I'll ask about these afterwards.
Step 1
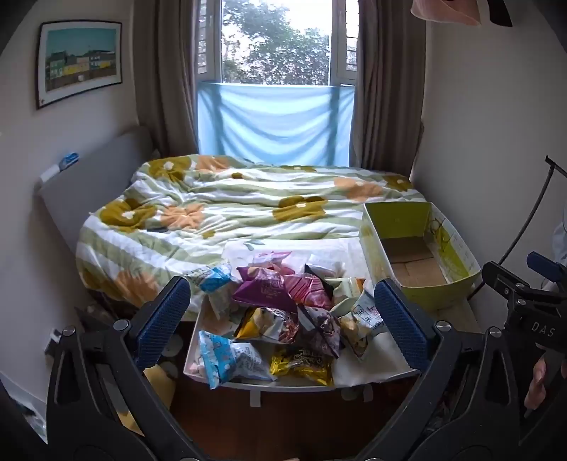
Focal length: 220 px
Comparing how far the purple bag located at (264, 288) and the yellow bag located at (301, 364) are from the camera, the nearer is the yellow bag.
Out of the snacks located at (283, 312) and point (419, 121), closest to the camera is the snacks located at (283, 312).
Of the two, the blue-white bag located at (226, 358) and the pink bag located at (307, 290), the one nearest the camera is the blue-white bag.
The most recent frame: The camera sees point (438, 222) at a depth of 54 cm.
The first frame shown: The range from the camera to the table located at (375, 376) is 32 cm.
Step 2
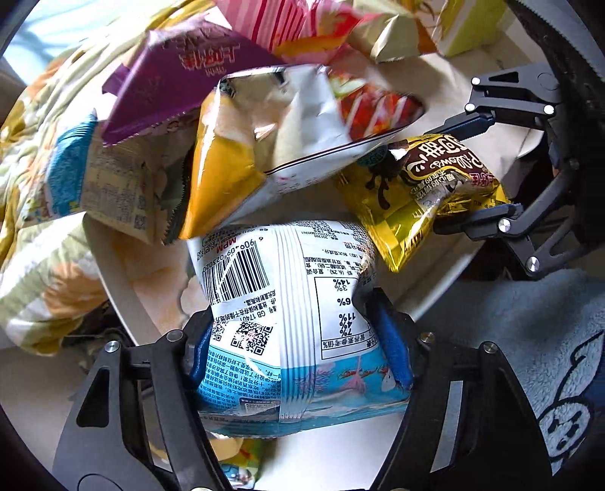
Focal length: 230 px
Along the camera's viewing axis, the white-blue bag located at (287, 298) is 8 cm out.
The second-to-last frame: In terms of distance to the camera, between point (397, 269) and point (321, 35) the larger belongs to point (321, 35).
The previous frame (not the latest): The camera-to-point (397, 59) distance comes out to 108 cm.
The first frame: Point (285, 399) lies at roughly 69 cm from the camera.
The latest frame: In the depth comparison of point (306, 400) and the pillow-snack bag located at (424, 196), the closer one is point (306, 400).
